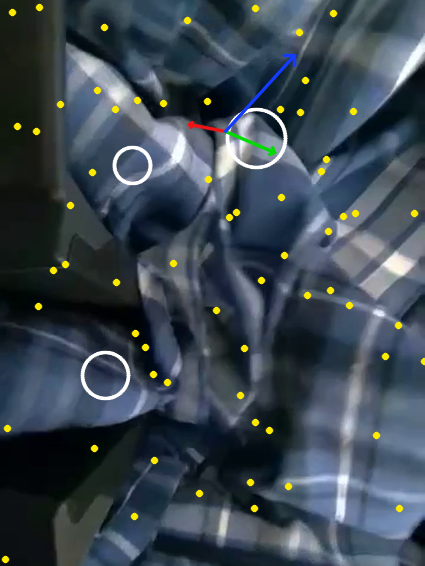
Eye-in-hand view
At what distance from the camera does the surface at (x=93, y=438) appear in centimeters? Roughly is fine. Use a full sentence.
In this image, the depth of the surface at (x=93, y=438) is roughly 8 cm.
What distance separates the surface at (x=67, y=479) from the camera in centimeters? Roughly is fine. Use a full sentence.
The surface at (x=67, y=479) has a depth from the camera of 6 cm.
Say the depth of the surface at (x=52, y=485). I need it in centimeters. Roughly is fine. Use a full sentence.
From the viewpoint of this photo, the surface at (x=52, y=485) is 6 cm away.
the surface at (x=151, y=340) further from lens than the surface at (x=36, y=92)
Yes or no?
Yes.
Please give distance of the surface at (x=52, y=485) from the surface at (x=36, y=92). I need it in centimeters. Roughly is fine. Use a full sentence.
The direct distance between the surface at (x=52, y=485) and the surface at (x=36, y=92) works out to 6 cm.
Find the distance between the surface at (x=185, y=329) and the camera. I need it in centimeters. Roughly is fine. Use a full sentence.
From the viewpoint of this photo, the surface at (x=185, y=329) is 9 cm away.
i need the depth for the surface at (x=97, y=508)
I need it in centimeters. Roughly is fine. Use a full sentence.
Measured from the camera, the surface at (x=97, y=508) is 6 cm away.
